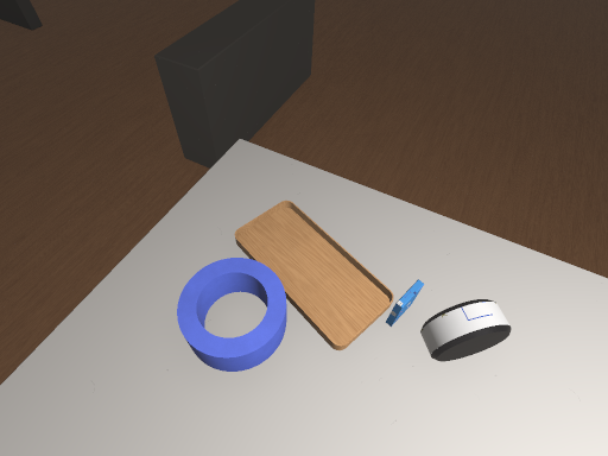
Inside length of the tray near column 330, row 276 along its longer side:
203mm
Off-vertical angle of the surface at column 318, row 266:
90°
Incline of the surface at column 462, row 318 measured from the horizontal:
25°
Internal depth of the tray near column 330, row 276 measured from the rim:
14mm
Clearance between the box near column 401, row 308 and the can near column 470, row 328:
26mm
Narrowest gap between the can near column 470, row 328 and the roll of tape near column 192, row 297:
147mm
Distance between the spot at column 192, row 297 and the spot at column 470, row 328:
284mm
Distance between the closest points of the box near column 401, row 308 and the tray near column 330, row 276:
8mm
